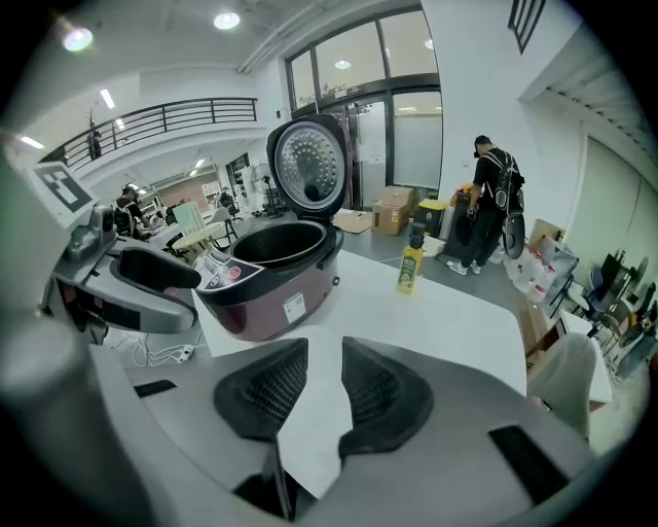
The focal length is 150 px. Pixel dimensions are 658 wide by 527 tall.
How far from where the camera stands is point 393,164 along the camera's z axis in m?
2.54

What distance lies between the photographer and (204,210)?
5.59 metres

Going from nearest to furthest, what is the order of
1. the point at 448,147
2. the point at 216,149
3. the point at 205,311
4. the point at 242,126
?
the point at 205,311, the point at 448,147, the point at 242,126, the point at 216,149

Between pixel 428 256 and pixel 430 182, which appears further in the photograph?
pixel 430 182

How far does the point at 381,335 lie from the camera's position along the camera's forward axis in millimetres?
331

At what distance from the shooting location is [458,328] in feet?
0.99

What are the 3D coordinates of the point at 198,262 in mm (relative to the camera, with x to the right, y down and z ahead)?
(-253, 5, 258)

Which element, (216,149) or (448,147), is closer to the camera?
(448,147)

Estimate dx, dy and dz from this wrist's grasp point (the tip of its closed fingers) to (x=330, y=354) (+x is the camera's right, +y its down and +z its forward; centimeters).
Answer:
(1.6, 14.8, 19.6)

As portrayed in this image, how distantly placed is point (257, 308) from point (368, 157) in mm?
3468

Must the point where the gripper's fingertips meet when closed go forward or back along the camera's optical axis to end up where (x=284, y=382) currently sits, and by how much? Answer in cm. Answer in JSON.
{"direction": "back", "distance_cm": 3.1}

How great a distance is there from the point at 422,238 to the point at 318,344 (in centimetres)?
35.1

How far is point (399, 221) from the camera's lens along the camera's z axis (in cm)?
230.9

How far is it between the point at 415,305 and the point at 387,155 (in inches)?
123.31

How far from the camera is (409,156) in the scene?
230.2cm

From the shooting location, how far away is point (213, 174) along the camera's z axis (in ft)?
17.62

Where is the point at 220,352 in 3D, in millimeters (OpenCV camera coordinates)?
(-260, 226, 306)

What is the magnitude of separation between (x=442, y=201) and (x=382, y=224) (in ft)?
3.58

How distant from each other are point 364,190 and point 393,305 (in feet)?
10.94

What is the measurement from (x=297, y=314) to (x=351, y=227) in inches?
104.58

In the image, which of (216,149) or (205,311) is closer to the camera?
(205,311)

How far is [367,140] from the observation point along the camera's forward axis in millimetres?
2590

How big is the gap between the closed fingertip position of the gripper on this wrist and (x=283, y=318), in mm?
190

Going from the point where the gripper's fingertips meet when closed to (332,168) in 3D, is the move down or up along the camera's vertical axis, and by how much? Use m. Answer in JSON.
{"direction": "up", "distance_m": 0.275}

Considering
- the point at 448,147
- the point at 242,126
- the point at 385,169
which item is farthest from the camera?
the point at 242,126

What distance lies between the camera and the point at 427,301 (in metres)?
0.40

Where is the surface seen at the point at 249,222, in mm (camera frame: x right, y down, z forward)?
(-2153, -1049, 4022)
